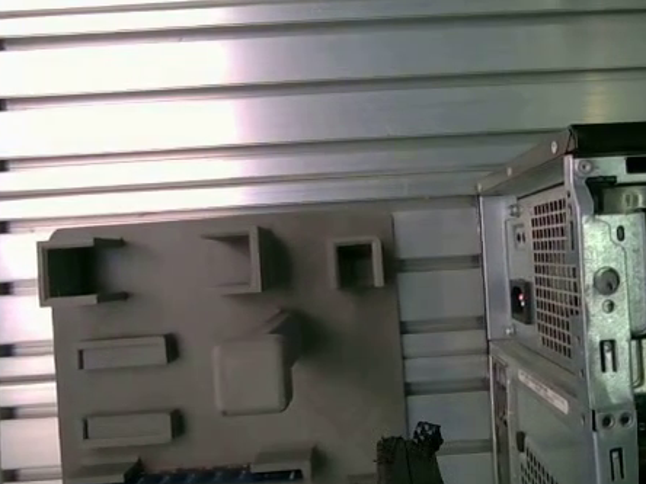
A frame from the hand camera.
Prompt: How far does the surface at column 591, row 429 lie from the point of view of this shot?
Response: In this image, the depth of the surface at column 591, row 429 is roughly 19.6 centimetres.

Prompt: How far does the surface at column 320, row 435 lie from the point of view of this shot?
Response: In this image, the depth of the surface at column 320, row 435 is roughly 36.5 centimetres.

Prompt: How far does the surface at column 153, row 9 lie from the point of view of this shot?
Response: In this image, the depth of the surface at column 153, row 9 is roughly 38.5 centimetres.

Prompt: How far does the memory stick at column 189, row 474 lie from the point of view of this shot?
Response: In this image, the depth of the memory stick at column 189, row 474 is roughly 35.8 centimetres.

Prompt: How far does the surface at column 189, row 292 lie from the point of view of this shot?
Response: In this image, the depth of the surface at column 189, row 292 is roughly 37.1 centimetres.

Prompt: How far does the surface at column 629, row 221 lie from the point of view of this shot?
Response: In this image, the depth of the surface at column 629, row 221 is roughly 19.7 centimetres.

